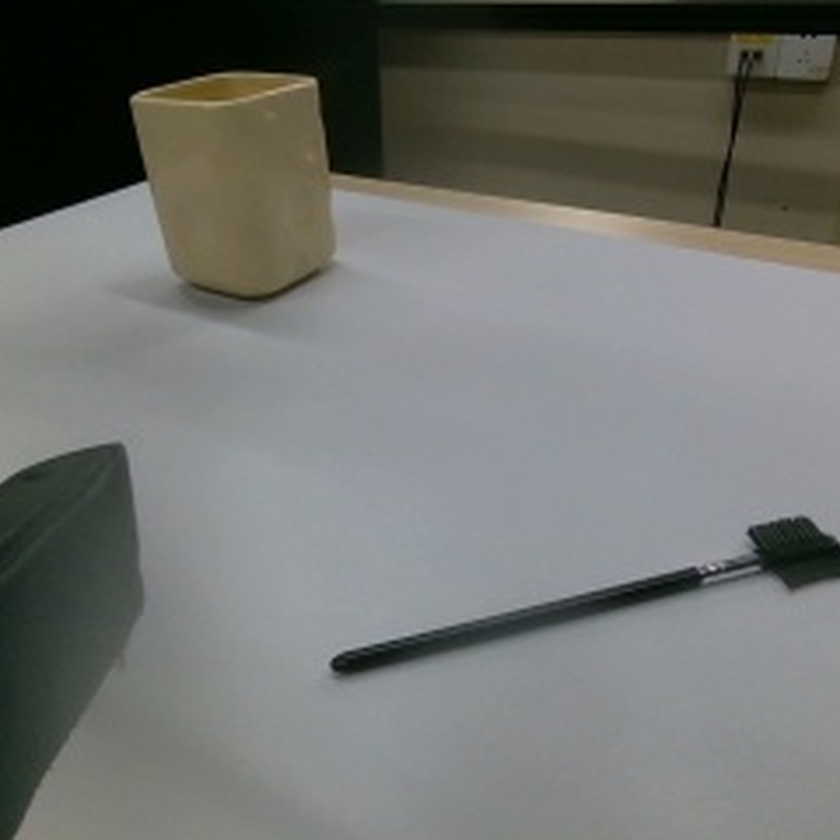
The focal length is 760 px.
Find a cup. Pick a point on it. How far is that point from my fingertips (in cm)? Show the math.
Where the fingertips would meet: pixel (496, 462), depth ≈ 11.2 cm
Cup: pixel (229, 127), depth ≈ 38.4 cm
Ahead = object depth - fingertip depth = 38.4 - 11.2 = 27.2 cm
Right of the fingertips ≈ -11.4 cm
Down from the fingertips ≈ -15.4 cm
Total distance = √(ahead² + right² + down²) = √(27.2² + (-11.4)² + (-15.4)²) = 33.3 cm
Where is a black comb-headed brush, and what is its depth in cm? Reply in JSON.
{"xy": [799, 554], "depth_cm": 23.9}
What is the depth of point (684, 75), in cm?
141.8
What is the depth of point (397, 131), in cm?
180.7
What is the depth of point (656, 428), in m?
0.310
